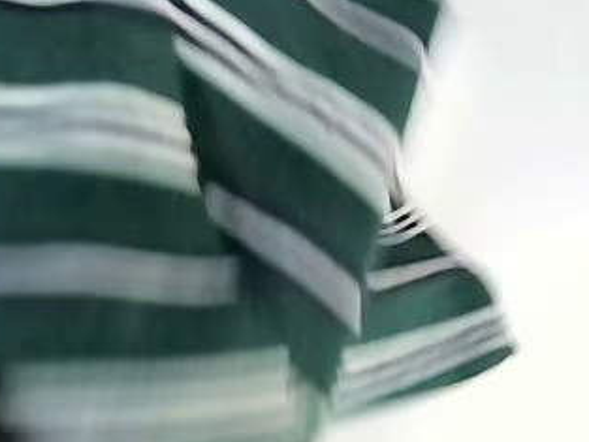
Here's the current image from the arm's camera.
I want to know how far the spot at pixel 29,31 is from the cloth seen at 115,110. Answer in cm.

2.1 cm

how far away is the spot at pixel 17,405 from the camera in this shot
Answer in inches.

3.2 in

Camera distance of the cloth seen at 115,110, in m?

0.117 m

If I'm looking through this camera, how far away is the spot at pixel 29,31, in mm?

119 mm

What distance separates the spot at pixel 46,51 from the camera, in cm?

11.8 cm

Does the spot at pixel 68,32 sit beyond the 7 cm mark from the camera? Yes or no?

yes

